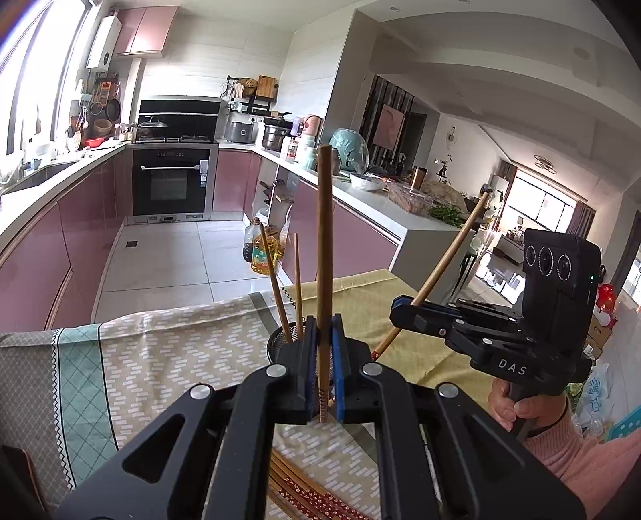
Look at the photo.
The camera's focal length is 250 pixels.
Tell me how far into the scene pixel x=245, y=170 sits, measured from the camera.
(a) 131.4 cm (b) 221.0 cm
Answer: b
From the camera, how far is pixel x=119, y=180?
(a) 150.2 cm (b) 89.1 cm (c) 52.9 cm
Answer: a
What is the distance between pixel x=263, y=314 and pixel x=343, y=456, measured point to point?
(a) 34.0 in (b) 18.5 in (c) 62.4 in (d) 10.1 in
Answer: d
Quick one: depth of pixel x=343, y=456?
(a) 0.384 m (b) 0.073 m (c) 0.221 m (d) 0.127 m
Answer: c
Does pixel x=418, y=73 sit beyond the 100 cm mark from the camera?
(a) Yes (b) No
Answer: a
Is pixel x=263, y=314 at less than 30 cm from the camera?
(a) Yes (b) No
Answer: b
